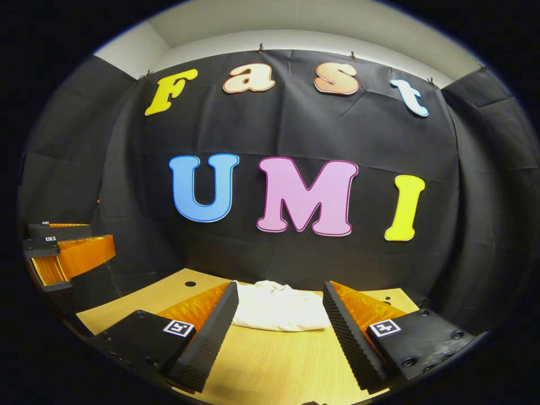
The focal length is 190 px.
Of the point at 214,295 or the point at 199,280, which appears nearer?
the point at 214,295

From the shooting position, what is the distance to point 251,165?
0.65 meters

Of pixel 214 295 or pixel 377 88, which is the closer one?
pixel 214 295

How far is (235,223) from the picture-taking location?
0.70 metres

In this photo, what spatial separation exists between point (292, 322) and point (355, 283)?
0.39 m

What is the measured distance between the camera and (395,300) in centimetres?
53.6

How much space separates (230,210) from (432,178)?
0.90 m

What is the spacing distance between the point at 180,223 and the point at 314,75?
3.158ft

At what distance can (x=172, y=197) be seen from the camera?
68.6cm

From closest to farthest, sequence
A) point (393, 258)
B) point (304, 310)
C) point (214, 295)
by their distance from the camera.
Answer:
1. point (214, 295)
2. point (304, 310)
3. point (393, 258)

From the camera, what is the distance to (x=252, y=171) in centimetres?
65.6

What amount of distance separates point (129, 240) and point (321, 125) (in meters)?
1.02

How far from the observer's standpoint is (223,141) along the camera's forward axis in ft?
2.16

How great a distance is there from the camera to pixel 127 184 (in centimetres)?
60.1

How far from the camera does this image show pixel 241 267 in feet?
2.46

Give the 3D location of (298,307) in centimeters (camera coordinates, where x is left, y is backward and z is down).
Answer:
(-9.7, -54.0, 43.1)

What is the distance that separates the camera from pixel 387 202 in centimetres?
59.5

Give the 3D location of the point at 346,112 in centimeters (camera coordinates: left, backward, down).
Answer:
(-30.3, -59.6, -41.9)

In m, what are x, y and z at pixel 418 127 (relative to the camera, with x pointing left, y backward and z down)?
(-0.672, -0.546, -0.404)

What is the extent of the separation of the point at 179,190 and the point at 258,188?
0.34 metres

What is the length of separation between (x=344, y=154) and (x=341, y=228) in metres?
0.31

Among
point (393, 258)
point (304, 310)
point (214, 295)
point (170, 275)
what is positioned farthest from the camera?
point (170, 275)

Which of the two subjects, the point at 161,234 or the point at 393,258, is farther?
the point at 161,234
